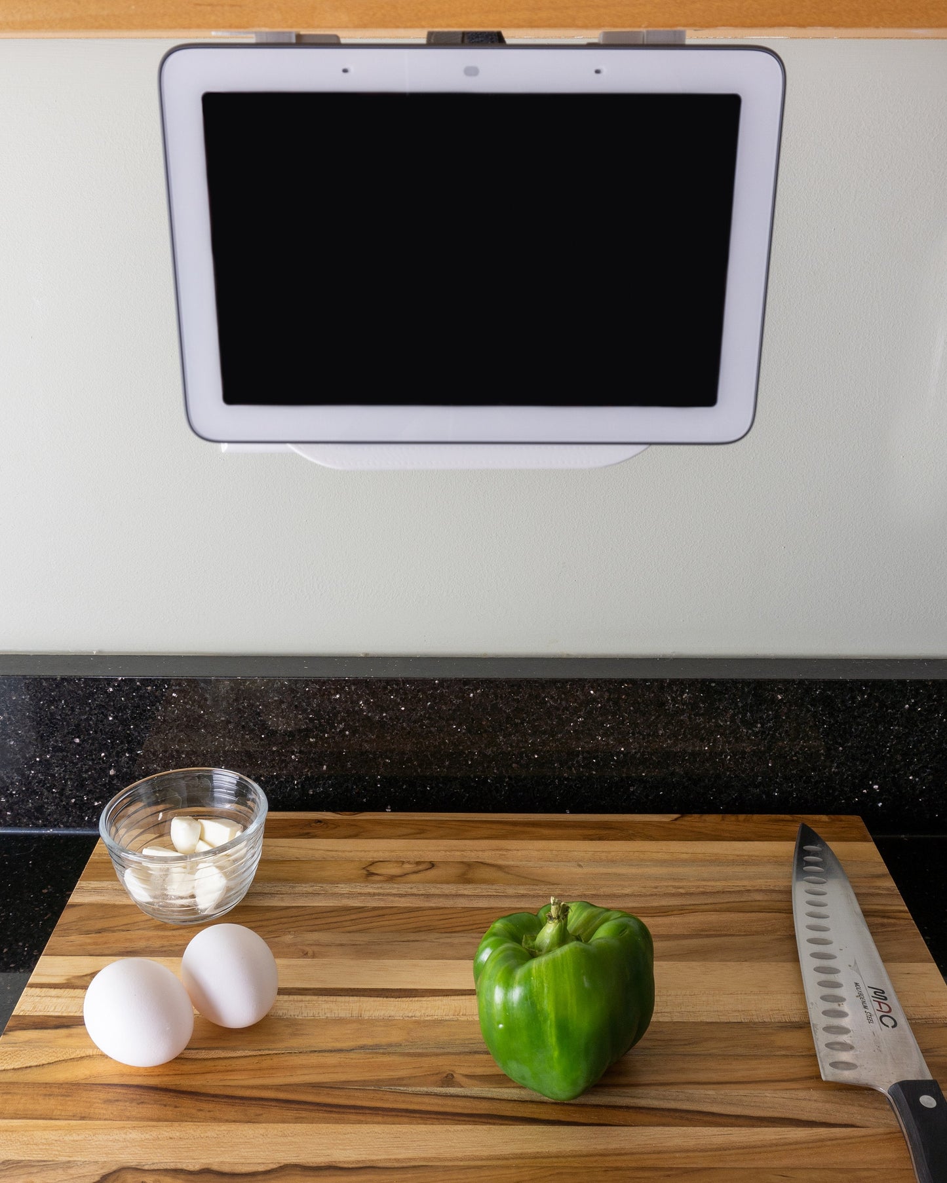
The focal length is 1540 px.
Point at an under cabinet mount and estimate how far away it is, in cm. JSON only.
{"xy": [484, 36], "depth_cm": 46.3}
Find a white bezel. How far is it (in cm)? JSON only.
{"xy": [516, 78], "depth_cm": 44.2}
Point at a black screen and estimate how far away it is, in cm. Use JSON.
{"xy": [469, 245], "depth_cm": 45.2}
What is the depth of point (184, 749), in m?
0.639
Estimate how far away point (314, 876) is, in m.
0.591
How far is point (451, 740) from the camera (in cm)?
63.7
